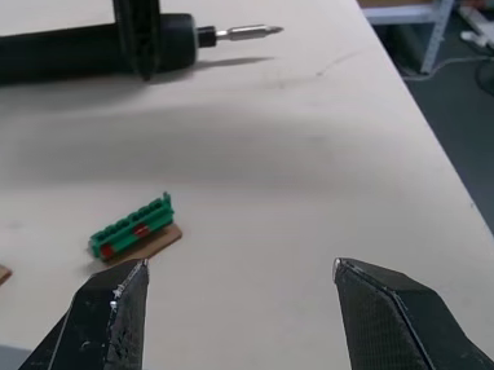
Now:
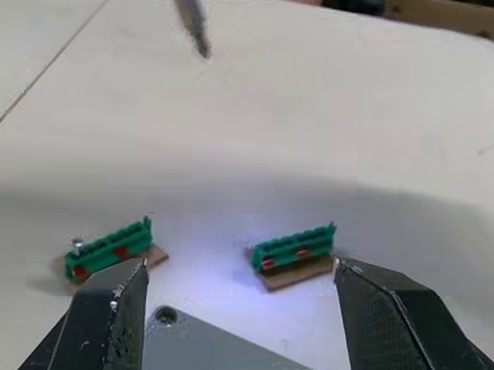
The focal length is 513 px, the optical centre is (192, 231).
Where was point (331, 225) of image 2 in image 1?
[165, 195]
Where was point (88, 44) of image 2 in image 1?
out of view
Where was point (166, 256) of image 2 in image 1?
[9, 272]
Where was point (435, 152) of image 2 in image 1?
[276, 85]
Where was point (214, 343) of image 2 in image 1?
[9, 366]
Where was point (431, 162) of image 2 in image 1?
[272, 97]
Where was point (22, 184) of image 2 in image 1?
out of view
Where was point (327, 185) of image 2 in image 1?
[168, 151]
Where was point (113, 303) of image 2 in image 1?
on the gripper
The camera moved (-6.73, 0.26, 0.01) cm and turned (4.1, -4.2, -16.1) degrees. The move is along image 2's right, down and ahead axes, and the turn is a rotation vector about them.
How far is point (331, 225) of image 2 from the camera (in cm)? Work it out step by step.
Same point in image 1: (165, 195)
Lens distortion: small
Corrected for the turn = (165, 195) rotated by (-4.1, 4.2, 16.1) degrees = (208, 231)
Shift in x = 208 - 331 = -123 px
Pixels from centre = 208 - 192 = 16 px
Depth = (focal length * move right - pixels from centre * move ahead) / shift = (513 * (-6.73) - 16 * 0.01) / (-123) = (-3452.49 - 0.16) / (-123) = -3452.65 / (-123) = 28.1 cm
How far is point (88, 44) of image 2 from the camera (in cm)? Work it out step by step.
Same point in image 1: out of view, so can't triangulate
Estimated depth ~ 43.0 cm
